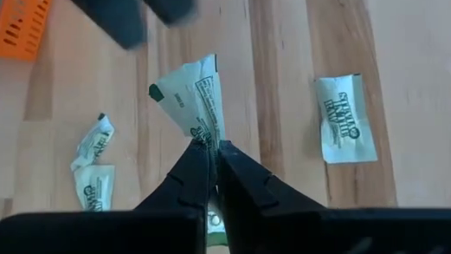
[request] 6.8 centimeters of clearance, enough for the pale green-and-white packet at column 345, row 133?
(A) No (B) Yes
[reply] B
